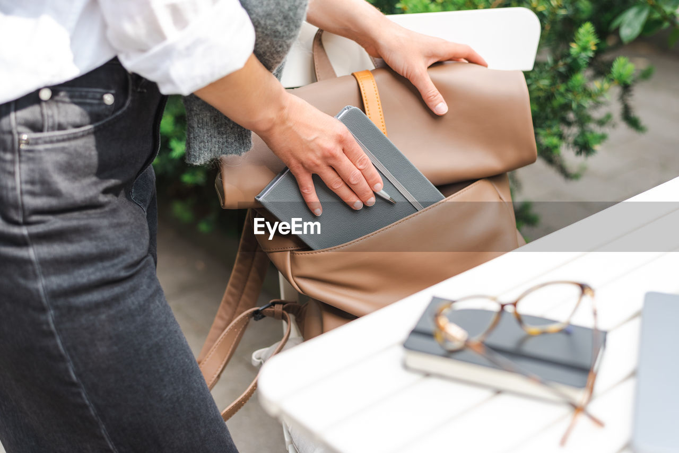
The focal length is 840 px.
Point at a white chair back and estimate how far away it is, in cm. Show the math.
Location: (453, 26)
Endpoints: (288, 56), (538, 28)
Span in pixels = √((538 - 288)² + (56 - 28)²) = 252 px
True span ≈ 34.3 cm
Distance = focal length · true span / span in pixels = 840 · 34.3 / 252 = 114.3 cm
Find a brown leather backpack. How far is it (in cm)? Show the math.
Location: (405, 242)
Endpoints: (198, 356), (527, 90)
Span in pixels = √((527 - 198)² + (356 - 90)²) = 423 px
True span ≈ 51.9 cm
Distance = focal length · true span / span in pixels = 840 · 51.9 / 423 = 103.1 cm
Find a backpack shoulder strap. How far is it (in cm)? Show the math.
Location: (240, 313)
Endpoints: (222, 417), (252, 211)
Span in pixels = √((252 - 222)² + (417 - 211)²) = 208 px
True span ≈ 28.4 cm
Distance = focal length · true span / span in pixels = 840 · 28.4 / 208 = 114.7 cm
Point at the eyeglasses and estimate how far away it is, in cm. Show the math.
Location: (533, 326)
Endpoints: (439, 308), (602, 351)
Span in pixels = √((602 - 439)² + (351 - 308)²) = 169 px
True span ≈ 14.8 cm
Distance = focal length · true span / span in pixels = 840 · 14.8 / 169 = 73.6 cm
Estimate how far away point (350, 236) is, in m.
0.99
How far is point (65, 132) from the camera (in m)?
0.75
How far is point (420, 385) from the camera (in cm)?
72.3
